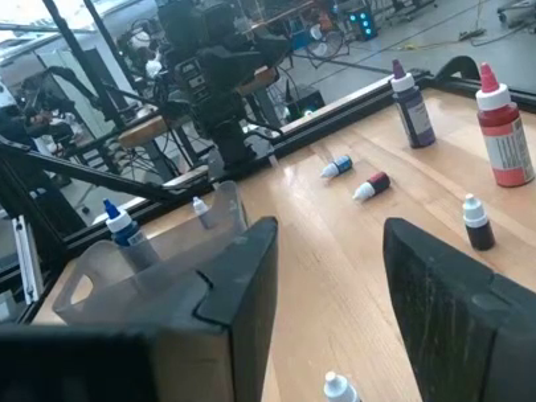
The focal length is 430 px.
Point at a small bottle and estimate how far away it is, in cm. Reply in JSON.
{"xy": [479, 232], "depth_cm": 34.2}
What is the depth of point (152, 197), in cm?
74.8
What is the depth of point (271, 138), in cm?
80.2
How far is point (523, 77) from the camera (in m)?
2.85
